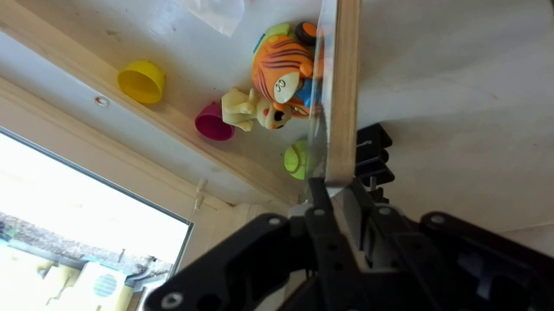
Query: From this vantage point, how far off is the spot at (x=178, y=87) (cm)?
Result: 47.0 centimeters
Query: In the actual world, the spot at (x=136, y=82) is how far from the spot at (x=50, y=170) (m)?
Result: 0.176 meters
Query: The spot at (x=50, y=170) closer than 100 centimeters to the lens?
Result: Yes
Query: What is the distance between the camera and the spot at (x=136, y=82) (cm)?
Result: 43.9 centimeters
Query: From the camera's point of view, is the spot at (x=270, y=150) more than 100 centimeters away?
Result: No
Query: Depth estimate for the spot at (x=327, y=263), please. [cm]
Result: 9.0 centimeters
